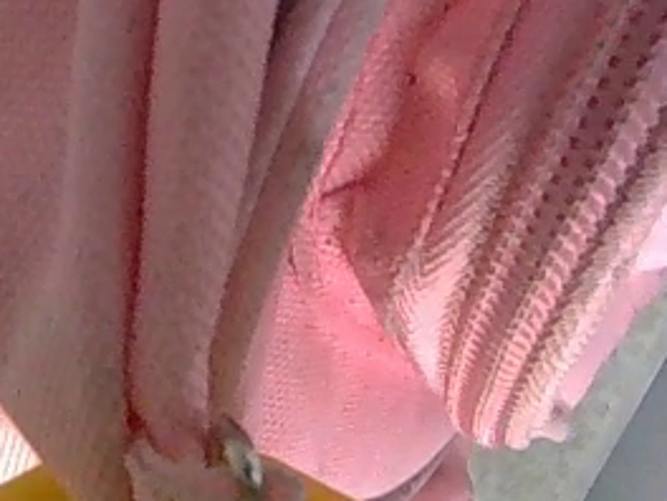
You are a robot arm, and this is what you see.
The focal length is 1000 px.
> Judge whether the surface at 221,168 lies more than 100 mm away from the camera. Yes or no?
no
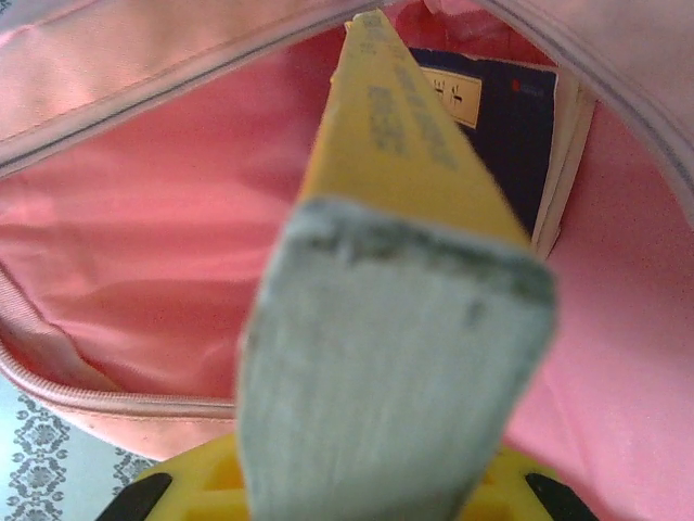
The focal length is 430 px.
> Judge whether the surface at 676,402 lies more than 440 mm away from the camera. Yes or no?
no
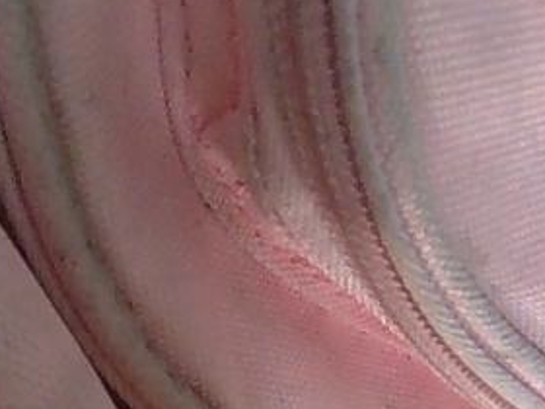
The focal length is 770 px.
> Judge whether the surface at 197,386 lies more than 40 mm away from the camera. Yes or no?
yes
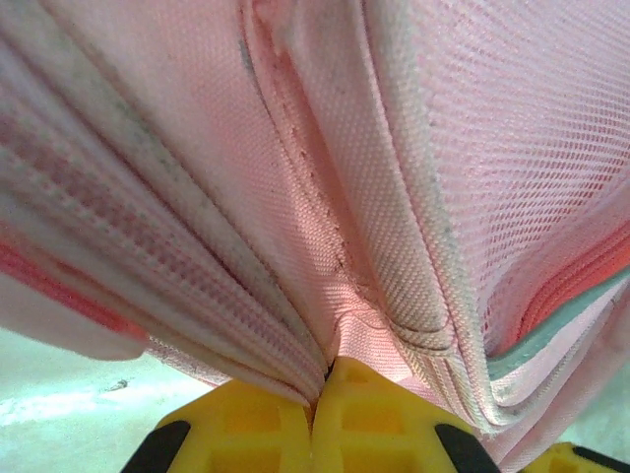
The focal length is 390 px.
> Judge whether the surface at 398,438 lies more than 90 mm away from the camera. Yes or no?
no
